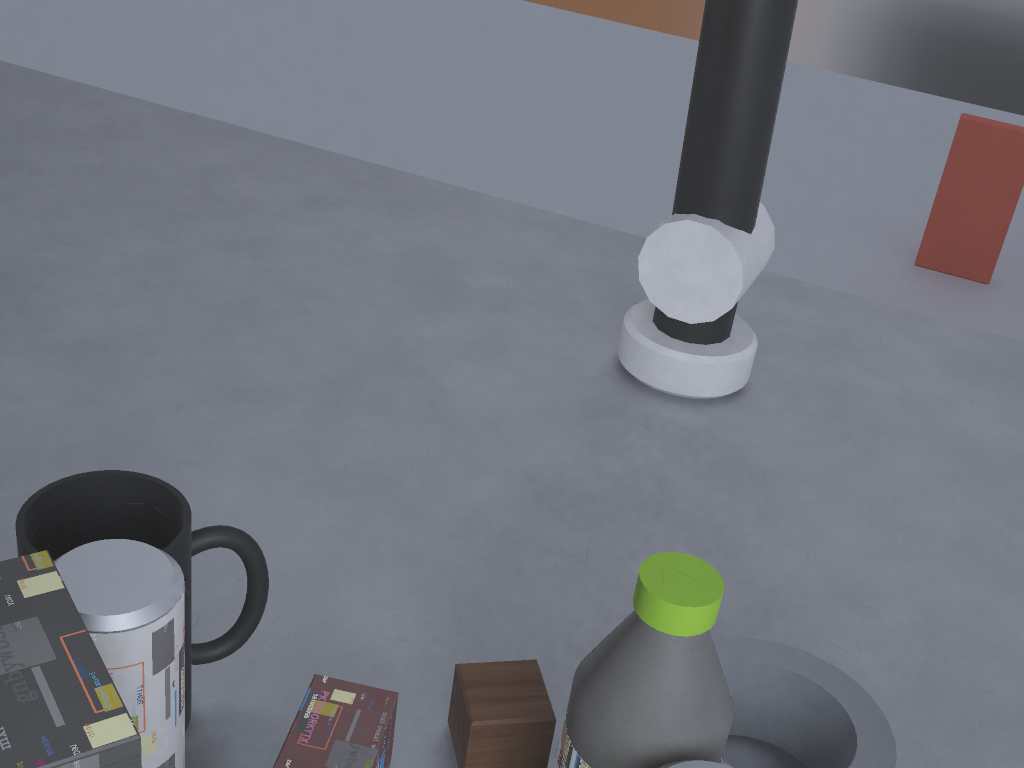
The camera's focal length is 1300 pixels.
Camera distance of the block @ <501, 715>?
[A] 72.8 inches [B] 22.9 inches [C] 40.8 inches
[B]

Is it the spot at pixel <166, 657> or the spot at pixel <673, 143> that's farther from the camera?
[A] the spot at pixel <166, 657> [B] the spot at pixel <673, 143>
[B]

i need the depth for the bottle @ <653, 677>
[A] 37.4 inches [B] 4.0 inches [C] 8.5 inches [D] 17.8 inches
[D]

